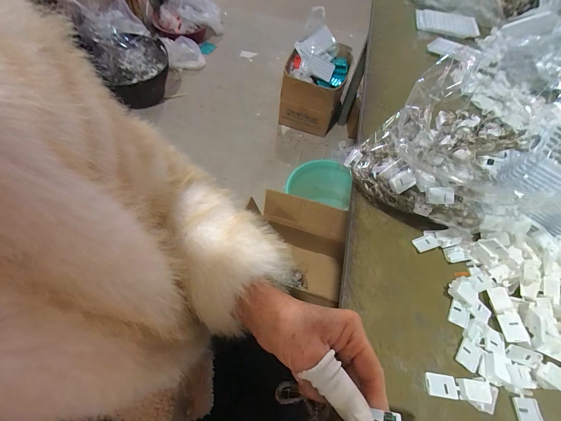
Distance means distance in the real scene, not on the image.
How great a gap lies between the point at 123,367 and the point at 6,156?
151 millimetres

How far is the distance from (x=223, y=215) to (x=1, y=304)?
0.180 m

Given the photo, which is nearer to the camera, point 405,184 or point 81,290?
point 81,290

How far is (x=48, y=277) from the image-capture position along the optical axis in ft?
0.439

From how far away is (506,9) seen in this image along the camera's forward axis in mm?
704

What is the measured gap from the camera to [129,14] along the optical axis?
141.6cm

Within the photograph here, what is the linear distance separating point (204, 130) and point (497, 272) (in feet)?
4.601

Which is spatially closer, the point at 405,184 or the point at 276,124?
the point at 405,184

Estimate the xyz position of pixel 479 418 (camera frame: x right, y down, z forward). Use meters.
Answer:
(0.188, 0.197, 0.245)

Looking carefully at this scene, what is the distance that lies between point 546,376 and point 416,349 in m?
0.112

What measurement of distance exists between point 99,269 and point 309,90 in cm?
126.0

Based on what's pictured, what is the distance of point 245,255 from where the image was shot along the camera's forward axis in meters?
0.241

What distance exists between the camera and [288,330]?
0.207m

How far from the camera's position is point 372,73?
0.551 m

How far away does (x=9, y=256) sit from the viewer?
120mm

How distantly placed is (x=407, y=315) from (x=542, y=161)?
0.797ft

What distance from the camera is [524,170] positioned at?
312 millimetres

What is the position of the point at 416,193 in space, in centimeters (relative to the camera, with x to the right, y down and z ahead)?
(16.5, -2.1, 31.5)

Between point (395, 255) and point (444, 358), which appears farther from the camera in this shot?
point (395, 255)

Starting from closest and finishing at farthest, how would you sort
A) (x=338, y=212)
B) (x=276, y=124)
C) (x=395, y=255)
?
(x=395, y=255), (x=338, y=212), (x=276, y=124)

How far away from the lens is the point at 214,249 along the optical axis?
0.246 m

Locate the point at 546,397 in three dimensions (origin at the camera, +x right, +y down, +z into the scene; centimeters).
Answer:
(26.8, 18.8, 26.2)

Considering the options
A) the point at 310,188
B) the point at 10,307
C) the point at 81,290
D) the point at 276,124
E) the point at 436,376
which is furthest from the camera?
the point at 276,124
